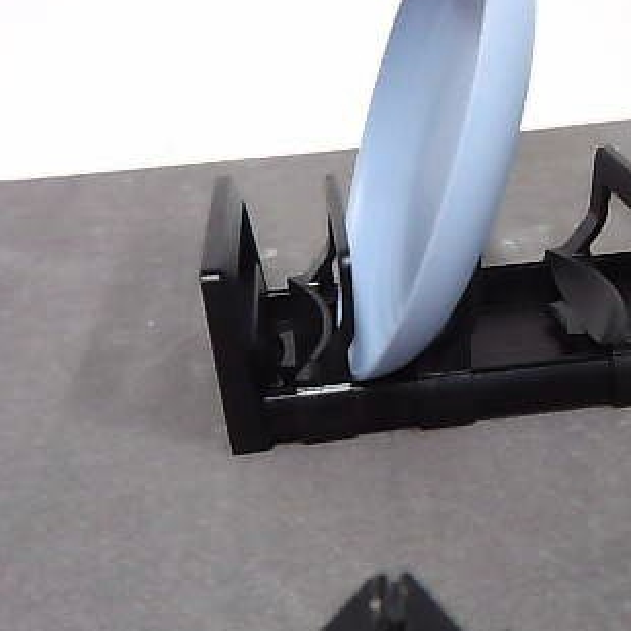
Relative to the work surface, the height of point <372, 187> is 0.05m.
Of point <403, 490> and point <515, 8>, point <515, 8> is higher.
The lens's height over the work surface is 0.21m.
